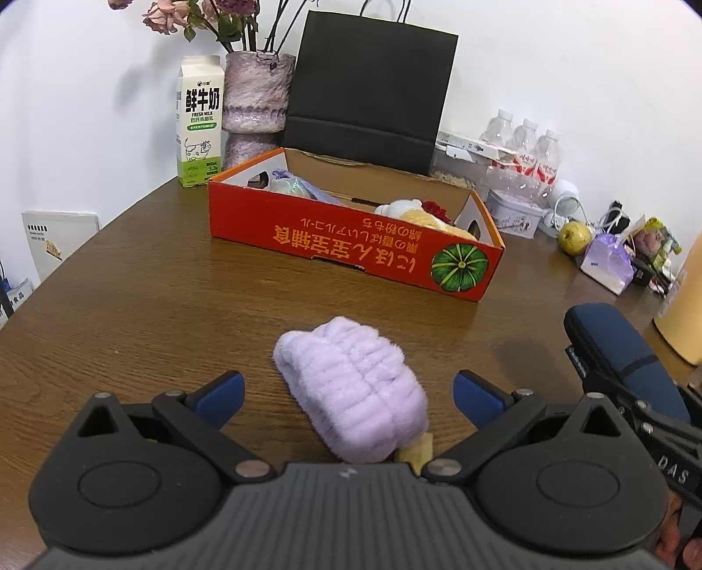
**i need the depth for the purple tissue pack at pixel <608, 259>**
about 0.449 meters

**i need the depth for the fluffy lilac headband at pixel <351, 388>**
about 0.161 meters

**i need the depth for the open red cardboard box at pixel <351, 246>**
about 0.333 meters

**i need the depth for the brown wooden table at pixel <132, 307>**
about 0.247 meters

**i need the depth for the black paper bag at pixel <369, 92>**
about 0.457 meters

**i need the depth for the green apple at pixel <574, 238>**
about 0.516 meters

